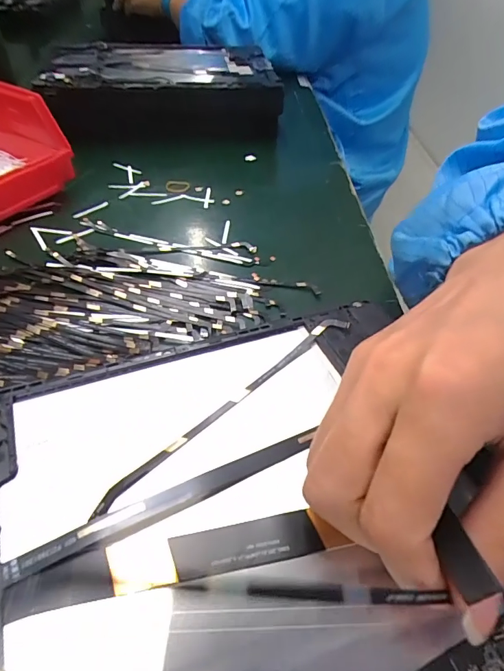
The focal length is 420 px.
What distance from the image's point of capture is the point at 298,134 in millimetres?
526

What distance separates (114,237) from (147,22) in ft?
2.124

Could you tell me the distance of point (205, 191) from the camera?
375 millimetres

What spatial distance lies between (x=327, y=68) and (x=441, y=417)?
697 millimetres

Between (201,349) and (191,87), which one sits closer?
(201,349)

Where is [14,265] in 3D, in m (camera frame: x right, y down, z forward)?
(-0.167, -0.049, 0.294)

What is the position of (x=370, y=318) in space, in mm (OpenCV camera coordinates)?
(60, -9, 212)

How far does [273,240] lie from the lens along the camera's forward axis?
0.335 meters

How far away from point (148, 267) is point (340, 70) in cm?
55.2

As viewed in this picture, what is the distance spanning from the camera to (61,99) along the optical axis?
0.410 m

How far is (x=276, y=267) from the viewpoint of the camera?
0.313 metres

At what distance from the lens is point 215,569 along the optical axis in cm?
12.8

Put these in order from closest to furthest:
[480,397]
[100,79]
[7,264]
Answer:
[480,397] < [7,264] < [100,79]

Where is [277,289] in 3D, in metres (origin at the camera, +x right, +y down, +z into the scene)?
(0.018, -0.032, 0.293)

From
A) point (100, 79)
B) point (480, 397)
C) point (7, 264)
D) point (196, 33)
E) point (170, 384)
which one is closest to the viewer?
point (480, 397)

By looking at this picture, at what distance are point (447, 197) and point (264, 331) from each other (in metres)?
0.104

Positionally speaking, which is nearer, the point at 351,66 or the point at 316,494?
the point at 316,494

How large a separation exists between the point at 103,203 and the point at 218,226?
0.103 metres

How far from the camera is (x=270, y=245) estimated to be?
0.328m

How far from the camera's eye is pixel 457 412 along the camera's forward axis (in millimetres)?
104

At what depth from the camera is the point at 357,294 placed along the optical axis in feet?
0.972

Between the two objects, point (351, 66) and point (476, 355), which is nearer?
point (476, 355)

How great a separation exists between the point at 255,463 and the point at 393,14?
2.350 ft
